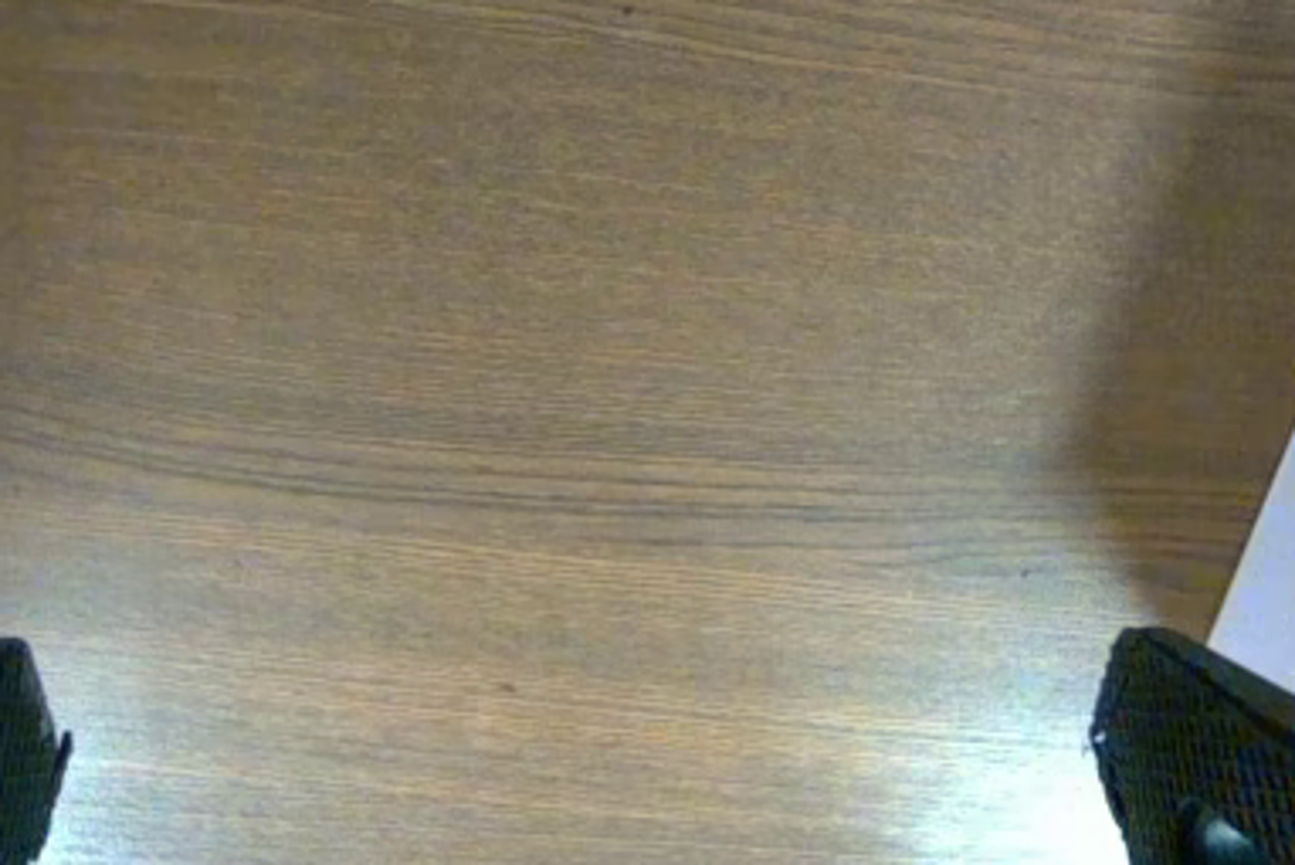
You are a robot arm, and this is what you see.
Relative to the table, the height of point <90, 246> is zero centimetres.
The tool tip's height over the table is twenty-nine centimetres.
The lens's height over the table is thirty-eight centimetres.
